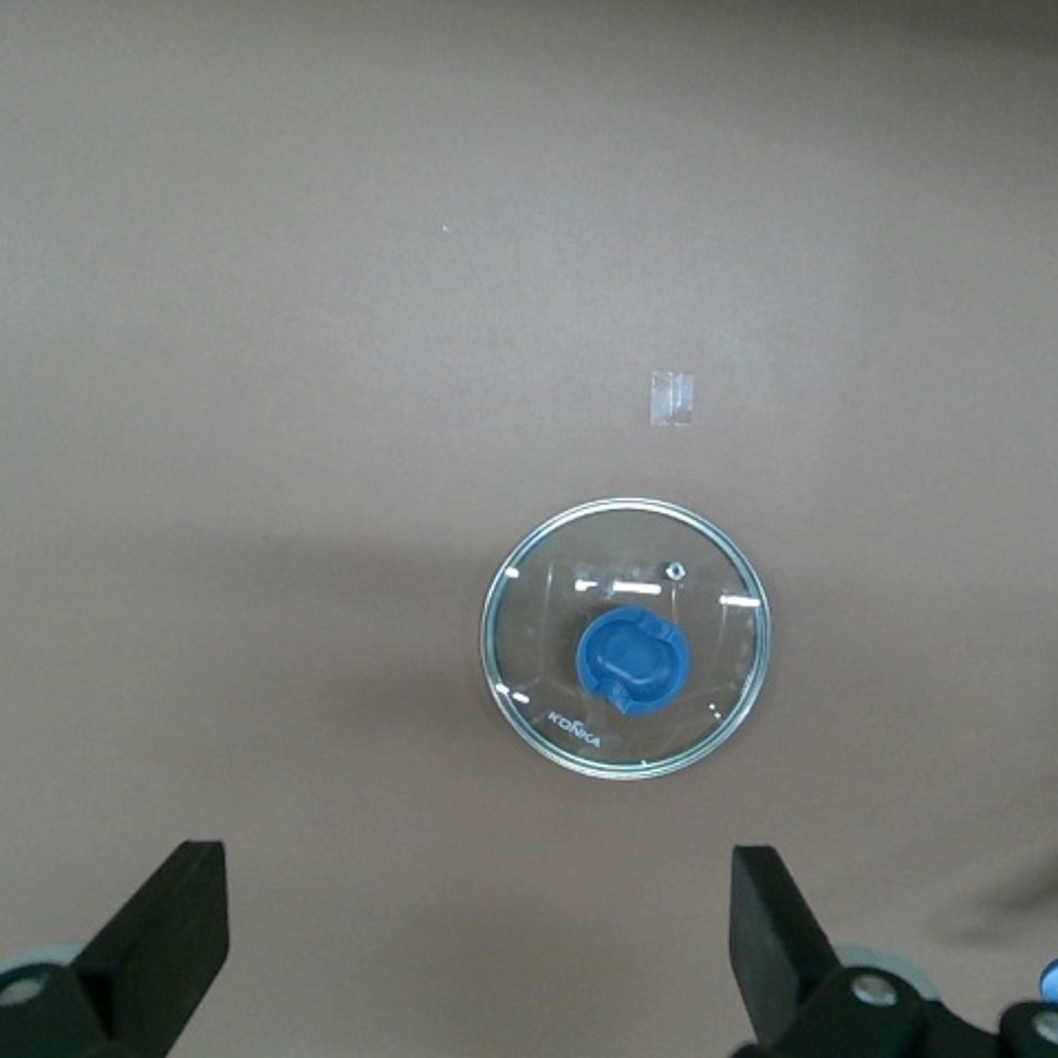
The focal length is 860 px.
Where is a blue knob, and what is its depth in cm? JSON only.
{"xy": [633, 655], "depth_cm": 46.0}
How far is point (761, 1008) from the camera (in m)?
0.13
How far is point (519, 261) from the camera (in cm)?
48.3
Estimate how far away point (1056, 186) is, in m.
0.48
